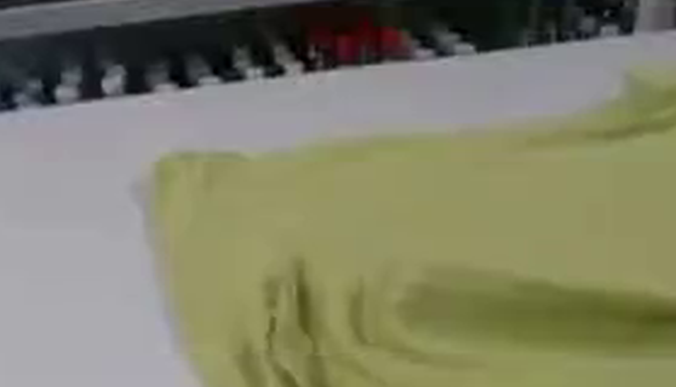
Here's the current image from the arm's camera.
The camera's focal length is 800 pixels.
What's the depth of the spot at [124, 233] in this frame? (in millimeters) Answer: About 372 mm
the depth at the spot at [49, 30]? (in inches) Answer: About 46.8 in
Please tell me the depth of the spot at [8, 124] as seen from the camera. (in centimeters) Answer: About 51.3 cm
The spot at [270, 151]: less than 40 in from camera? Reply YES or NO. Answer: YES
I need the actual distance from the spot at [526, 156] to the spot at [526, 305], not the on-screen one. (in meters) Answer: About 0.144 m
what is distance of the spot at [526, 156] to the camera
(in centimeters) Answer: About 42.8 cm
